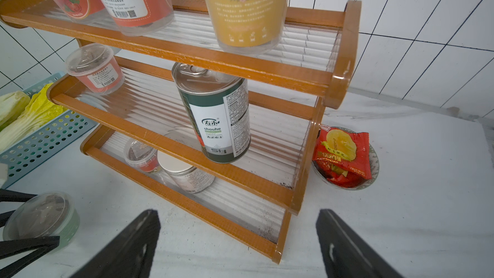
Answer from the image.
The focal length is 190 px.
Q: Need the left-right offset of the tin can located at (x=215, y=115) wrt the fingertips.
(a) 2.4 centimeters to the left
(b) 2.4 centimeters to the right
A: a
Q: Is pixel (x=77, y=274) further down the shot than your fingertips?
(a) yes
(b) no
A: a
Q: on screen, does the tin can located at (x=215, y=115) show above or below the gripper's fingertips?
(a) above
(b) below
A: a
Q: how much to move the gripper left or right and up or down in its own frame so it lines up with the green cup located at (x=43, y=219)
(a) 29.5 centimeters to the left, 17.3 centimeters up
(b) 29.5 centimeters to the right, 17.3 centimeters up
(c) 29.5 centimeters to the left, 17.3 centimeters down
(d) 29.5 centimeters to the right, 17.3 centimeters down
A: c
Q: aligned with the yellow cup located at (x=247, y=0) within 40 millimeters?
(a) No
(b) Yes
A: a
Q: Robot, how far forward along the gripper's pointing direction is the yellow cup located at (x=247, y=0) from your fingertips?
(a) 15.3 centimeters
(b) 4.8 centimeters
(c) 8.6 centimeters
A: c
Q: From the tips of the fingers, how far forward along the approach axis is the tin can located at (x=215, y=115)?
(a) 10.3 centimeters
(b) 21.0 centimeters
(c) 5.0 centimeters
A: a
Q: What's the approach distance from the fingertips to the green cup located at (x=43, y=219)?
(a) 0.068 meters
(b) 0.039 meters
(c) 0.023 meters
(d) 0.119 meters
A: d
